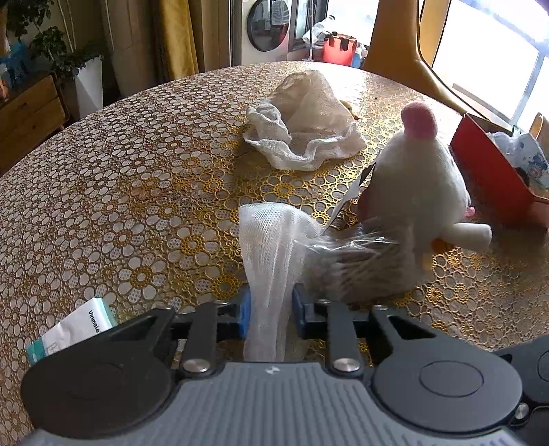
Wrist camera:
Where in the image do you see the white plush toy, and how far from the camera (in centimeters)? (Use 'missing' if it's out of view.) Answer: column 418, row 181, 15.3cm
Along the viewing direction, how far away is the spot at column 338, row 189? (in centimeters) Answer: 24.1cm
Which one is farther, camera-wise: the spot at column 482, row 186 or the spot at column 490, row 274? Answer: The spot at column 482, row 186
